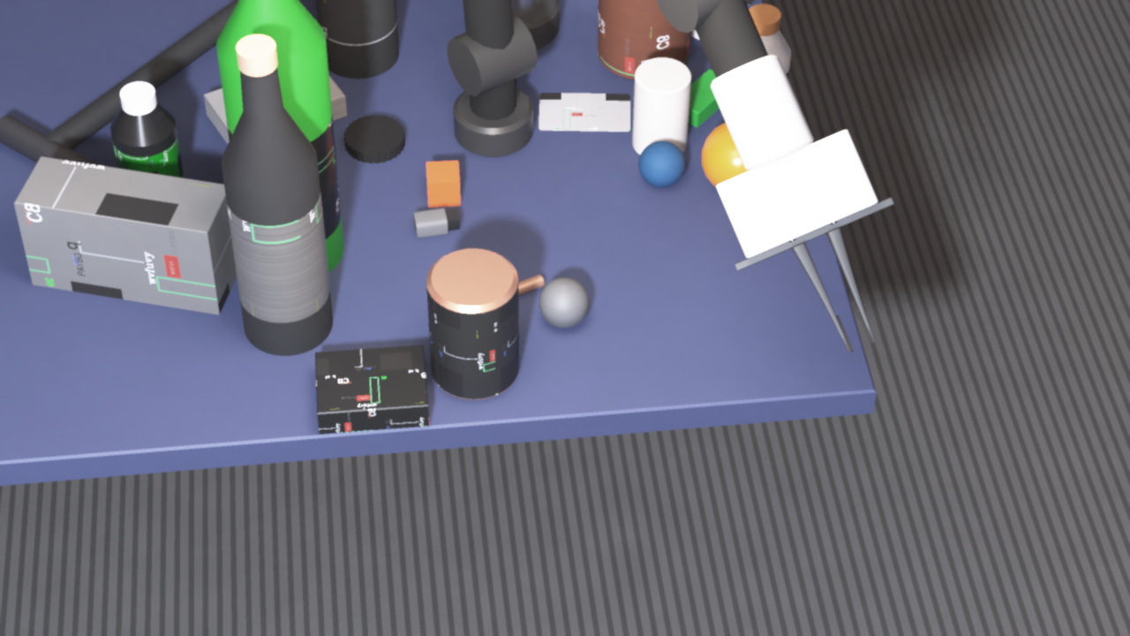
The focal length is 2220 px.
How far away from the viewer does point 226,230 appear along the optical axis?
1887 mm

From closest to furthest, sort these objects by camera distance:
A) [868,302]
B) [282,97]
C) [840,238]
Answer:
[840,238]
[282,97]
[868,302]

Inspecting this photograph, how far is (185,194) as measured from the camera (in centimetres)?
186.8

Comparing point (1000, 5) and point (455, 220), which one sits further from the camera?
point (1000, 5)

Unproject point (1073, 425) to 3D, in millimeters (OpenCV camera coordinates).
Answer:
(616, 130, 2686)

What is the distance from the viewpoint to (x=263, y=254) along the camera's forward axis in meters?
1.79

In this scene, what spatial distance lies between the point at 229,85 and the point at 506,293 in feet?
0.92

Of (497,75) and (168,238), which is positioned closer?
(168,238)

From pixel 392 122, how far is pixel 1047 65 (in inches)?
55.19

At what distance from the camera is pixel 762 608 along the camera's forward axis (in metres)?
2.49

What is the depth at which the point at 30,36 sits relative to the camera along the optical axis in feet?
7.12

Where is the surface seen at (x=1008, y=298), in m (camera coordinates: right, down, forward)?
(0.568, -0.025, 2.839)

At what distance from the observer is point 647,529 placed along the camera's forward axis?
2.57 meters

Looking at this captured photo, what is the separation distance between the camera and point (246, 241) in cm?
178.5

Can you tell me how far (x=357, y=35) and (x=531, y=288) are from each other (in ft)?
1.11

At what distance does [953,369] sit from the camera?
2.75 m

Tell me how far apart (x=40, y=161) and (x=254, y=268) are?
236mm
